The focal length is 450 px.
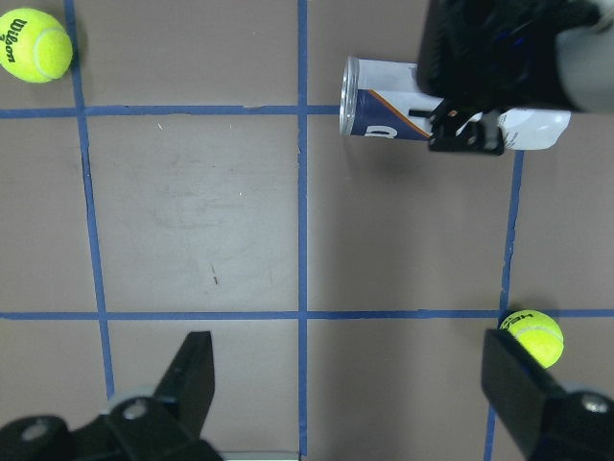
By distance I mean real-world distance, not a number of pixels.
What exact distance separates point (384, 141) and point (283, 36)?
0.500 feet

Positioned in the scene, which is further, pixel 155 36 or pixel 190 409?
pixel 155 36

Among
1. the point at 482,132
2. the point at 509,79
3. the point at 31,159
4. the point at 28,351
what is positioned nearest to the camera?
the point at 509,79

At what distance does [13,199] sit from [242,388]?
34.4 cm

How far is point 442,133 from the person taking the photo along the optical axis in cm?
33.3

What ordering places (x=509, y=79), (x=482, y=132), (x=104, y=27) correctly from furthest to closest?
(x=104, y=27), (x=482, y=132), (x=509, y=79)

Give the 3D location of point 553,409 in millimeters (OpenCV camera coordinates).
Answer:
(56, 42, 105)

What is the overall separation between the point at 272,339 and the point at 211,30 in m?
0.353

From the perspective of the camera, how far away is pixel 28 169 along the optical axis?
495mm

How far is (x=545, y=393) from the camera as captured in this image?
4.21 inches

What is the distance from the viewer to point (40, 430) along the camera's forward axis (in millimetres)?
91

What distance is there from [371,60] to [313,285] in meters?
0.254

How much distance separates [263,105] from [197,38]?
94mm

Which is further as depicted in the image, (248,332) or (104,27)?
(248,332)

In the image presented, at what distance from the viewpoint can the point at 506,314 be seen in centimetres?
53.8

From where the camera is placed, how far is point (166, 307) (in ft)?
1.751

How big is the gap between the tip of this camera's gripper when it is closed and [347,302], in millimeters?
378

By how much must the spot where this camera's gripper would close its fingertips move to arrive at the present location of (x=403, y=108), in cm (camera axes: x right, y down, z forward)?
(7.0, -15.0, 25.3)

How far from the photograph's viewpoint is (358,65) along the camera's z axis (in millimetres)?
425

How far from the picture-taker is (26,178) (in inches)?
19.58

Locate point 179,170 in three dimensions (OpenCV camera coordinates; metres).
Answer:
(-0.149, -0.065, 0.497)

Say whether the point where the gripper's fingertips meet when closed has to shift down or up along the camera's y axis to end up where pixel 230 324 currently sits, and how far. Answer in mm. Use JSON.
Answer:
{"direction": "down", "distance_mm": 76}

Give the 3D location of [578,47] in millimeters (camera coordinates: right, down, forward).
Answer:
(141, -97, 239)

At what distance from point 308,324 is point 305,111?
24.7cm

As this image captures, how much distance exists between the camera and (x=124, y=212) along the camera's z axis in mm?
507

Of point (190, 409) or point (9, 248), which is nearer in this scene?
point (190, 409)

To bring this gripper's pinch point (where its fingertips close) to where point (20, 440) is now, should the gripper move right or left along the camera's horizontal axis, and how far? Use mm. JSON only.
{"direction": "left", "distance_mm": 70}
